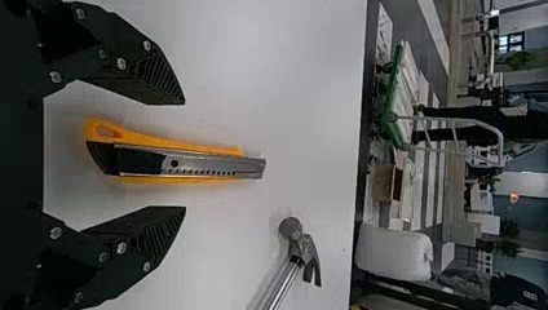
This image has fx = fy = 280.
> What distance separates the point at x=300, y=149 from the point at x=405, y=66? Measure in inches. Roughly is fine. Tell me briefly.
A string stretched from the point at x=300, y=149 to the point at x=405, y=66 would measure 105 in.
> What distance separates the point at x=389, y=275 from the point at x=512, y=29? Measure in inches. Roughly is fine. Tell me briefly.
A string stretched from the point at x=389, y=275 to the point at x=512, y=29 would measure 481 in.
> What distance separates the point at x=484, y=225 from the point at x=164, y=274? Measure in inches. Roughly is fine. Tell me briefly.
A string stretched from the point at x=484, y=225 to the point at x=164, y=274 would measure 441 in.
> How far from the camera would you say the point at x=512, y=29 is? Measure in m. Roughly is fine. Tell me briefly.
Looking through the camera, the point at x=512, y=29 is about 10.01 m away.
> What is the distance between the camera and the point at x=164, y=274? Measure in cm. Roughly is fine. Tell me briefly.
The range from the camera to the point at x=164, y=274 is 21 cm.
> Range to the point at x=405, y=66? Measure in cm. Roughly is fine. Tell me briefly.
The distance from the camera to the point at x=405, y=66 is 261 cm.
